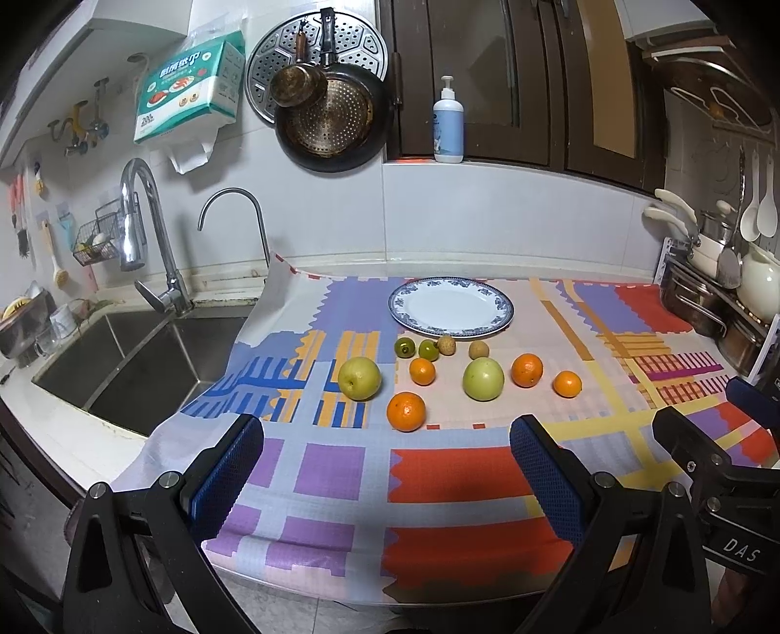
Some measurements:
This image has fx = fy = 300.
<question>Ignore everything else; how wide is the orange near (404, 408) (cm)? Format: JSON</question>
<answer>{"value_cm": 3.9}</answer>
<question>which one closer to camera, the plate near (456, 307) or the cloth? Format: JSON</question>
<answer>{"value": "cloth"}</answer>
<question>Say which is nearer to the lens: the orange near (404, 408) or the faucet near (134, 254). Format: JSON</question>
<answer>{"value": "orange"}</answer>
